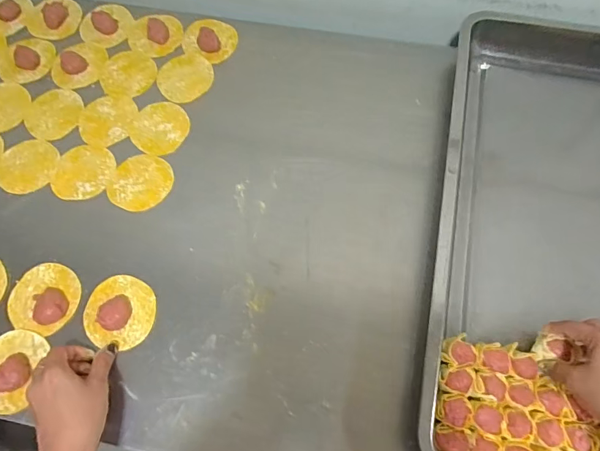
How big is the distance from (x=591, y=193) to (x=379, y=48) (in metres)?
0.354

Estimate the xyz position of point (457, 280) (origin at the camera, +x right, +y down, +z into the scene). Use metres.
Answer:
(0.184, 0.065, 0.506)

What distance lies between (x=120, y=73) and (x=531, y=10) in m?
0.596

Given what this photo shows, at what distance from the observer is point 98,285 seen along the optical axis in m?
0.503

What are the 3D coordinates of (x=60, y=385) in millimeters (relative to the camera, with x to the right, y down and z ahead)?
(-225, 150, 404)

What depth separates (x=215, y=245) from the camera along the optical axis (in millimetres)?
525

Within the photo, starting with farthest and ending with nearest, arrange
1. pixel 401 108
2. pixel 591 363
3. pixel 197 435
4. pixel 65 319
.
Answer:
pixel 401 108 > pixel 65 319 > pixel 197 435 > pixel 591 363

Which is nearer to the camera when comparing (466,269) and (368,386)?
(368,386)

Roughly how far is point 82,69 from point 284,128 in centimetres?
31.0

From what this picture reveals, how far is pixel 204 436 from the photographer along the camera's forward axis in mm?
448

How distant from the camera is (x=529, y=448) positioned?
15.96 inches

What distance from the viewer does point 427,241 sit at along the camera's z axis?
52.3 cm

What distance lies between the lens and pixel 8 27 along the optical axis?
2.156ft

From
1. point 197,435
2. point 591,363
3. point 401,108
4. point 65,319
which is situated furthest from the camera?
point 401,108

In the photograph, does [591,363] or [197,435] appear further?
[197,435]

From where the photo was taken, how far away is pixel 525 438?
40.9 cm

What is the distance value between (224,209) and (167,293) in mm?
121

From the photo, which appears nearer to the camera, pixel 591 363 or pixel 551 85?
pixel 591 363

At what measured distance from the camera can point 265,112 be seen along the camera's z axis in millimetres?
612

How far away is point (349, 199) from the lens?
55.3 centimetres

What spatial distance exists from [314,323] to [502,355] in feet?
0.648

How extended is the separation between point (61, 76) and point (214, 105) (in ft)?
0.754

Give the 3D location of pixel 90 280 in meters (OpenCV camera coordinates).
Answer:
(-0.248, 0.066, 0.510)
